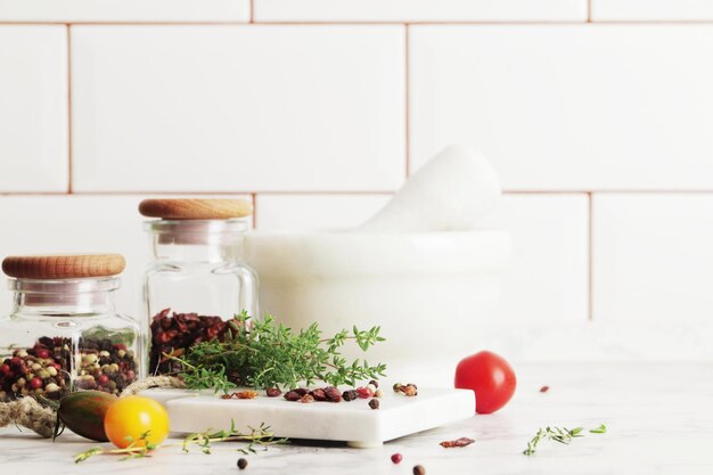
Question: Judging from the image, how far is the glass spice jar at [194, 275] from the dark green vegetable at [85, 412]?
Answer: ~16.4cm.

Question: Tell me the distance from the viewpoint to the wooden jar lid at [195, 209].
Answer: ~94.0cm.

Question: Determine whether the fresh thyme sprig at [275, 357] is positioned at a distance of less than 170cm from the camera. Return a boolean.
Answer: True

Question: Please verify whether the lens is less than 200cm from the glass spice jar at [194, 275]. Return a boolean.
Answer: True

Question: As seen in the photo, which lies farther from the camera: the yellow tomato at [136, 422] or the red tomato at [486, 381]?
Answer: The red tomato.

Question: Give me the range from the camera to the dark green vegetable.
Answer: ~82.2cm.

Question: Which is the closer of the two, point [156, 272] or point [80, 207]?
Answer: Point [156, 272].

